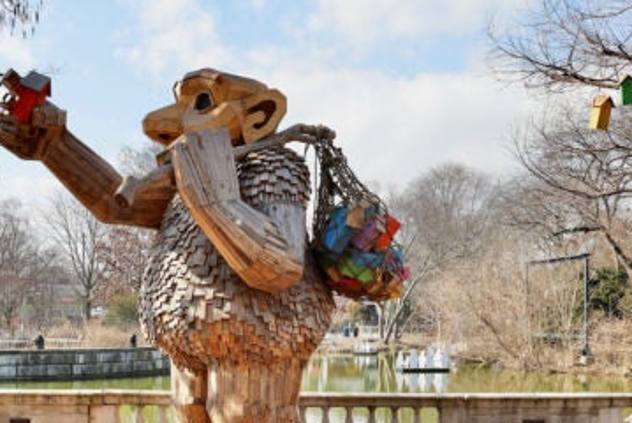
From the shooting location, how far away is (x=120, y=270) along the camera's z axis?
137 ft

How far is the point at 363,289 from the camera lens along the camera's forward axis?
22.7 feet

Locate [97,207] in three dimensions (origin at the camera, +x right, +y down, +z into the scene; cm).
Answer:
(-187, -4, 715)

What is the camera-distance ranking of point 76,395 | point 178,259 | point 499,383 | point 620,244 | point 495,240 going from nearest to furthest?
point 178,259 < point 76,395 < point 499,383 < point 620,244 < point 495,240

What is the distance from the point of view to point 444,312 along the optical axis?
36.9 metres

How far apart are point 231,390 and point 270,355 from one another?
43cm

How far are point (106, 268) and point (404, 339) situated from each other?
55.0 feet

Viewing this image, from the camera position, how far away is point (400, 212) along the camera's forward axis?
56.9 m

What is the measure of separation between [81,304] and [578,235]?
119 feet

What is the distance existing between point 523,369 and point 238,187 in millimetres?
24547

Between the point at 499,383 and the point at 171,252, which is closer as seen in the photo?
the point at 171,252

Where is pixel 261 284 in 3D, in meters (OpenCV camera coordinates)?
(-0.41, 0.54, 6.18)

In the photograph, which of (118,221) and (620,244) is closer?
(118,221)

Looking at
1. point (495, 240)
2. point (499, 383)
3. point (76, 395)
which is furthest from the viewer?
point (495, 240)

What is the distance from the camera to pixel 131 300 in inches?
1779

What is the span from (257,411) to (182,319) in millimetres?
941

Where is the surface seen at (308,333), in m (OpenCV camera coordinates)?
(-0.06, 0.98, 6.69)

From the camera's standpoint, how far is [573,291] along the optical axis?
1235 inches

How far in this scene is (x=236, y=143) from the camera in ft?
23.4

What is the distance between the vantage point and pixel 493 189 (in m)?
57.0

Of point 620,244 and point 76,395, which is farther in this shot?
point 620,244

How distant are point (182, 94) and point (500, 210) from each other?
4373 cm

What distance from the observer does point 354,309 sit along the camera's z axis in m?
52.1
